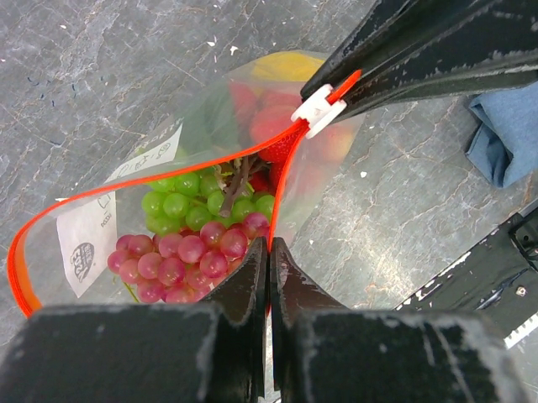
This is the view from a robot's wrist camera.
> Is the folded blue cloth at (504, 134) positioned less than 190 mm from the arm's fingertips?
nope
